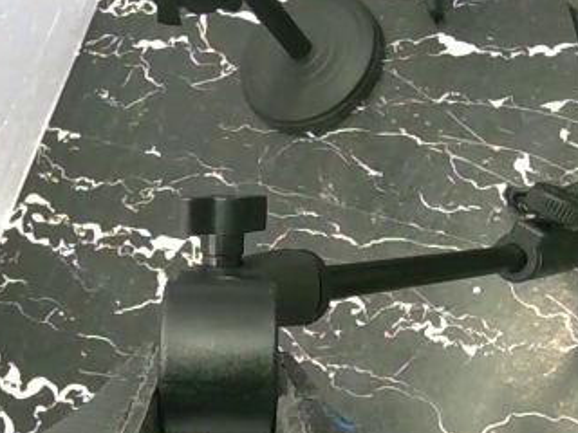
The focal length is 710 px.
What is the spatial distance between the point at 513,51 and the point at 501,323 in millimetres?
179

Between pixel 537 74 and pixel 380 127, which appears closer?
pixel 537 74

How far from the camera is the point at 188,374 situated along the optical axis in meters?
0.124

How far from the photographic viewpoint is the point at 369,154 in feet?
1.642

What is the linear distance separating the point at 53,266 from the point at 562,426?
41.0 centimetres

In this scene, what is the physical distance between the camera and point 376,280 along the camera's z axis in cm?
21.3

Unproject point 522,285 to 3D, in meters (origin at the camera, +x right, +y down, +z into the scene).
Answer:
(0.138, 0.042, 0.431)

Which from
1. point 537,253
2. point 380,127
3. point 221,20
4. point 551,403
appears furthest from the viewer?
point 221,20

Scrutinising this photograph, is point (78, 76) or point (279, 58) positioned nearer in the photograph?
point (279, 58)

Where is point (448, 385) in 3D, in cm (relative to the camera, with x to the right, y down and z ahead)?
(9.6, 10.2, 42.9)

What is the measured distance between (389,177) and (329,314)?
0.101 m

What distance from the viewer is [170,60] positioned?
0.605 meters

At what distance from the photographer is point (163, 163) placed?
1.882ft

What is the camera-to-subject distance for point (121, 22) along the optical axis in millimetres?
645

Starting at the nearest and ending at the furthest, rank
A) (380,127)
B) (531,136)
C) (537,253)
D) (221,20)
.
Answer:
(537,253) → (531,136) → (380,127) → (221,20)

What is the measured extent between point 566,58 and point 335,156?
0.157m

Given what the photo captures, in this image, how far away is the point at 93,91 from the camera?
2.077 ft

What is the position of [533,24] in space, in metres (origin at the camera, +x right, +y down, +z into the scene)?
(0.157, -0.123, 0.482)

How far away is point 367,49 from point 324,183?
97mm

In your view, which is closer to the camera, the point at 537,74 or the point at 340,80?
the point at 537,74

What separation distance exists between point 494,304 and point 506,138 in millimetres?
107

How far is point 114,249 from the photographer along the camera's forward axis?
56.8 centimetres

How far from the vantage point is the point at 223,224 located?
0.516ft
